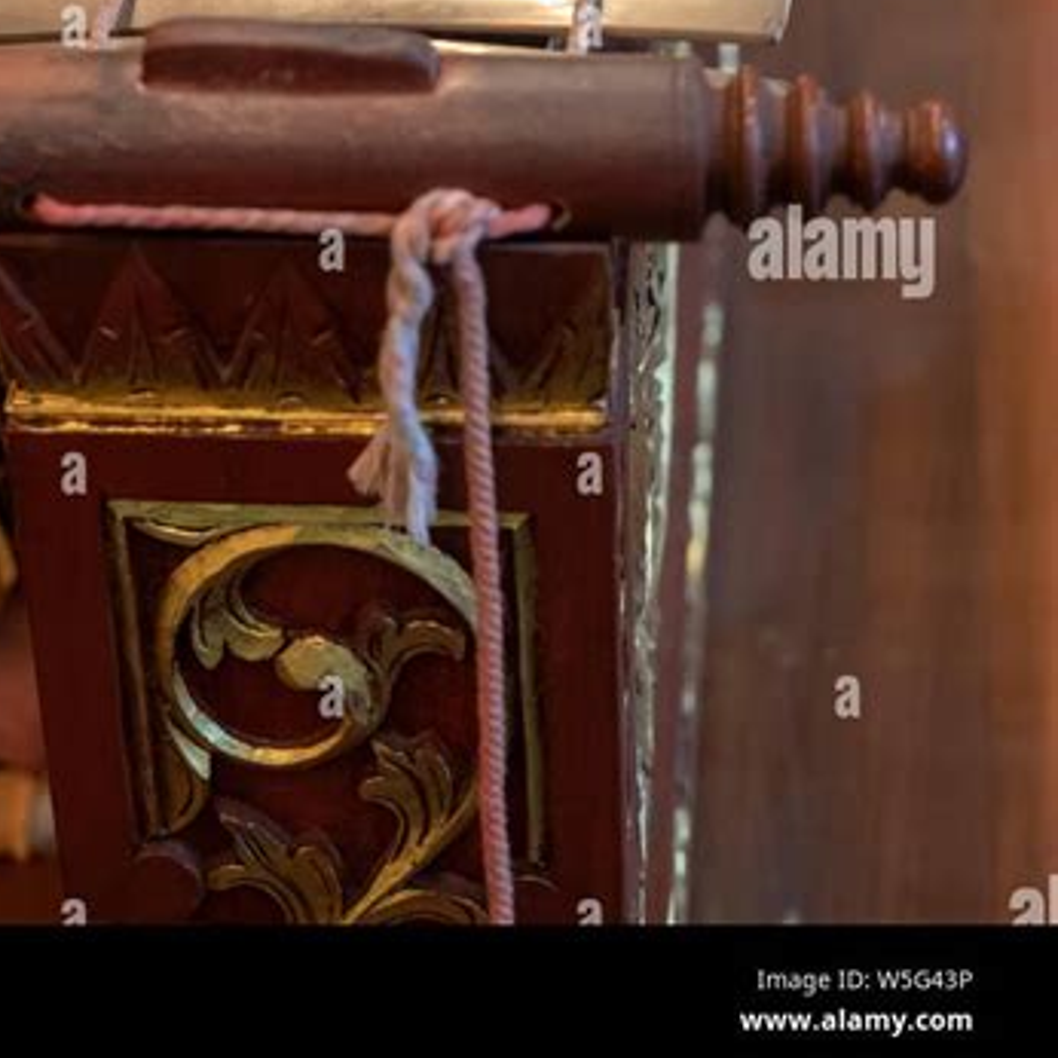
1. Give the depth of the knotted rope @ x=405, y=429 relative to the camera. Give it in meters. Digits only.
1.30
